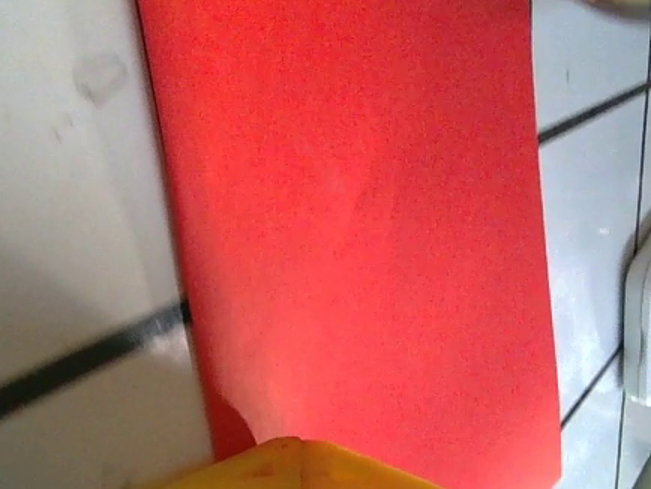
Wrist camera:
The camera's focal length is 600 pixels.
Of the spot at [270, 71] and the spot at [2, 201], the one sitting further away is the spot at [270, 71].
The distance from the camera to the spot at [480, 429] comes out to 15.0 cm.
distance from the spot at [56, 179] to the spot at [2, 201] is roughly 0.6 cm
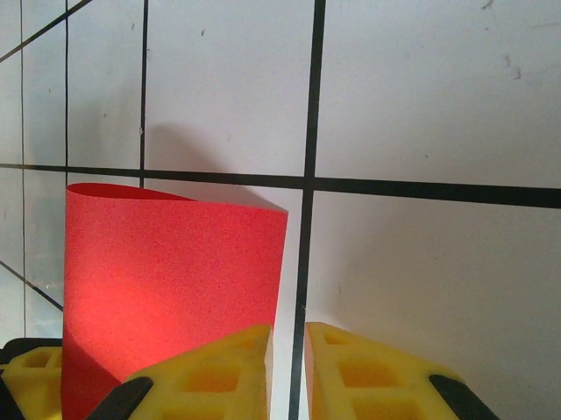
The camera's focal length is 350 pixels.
Of the spot at [493, 60] and the spot at [74, 397], the one sitting further away is the spot at [74, 397].
The distance from the camera to the spot at [426, 311] comes out to 8.5 cm.
distance from the spot at [179, 267] to the spot at [451, 210] is roughly 8.5 cm
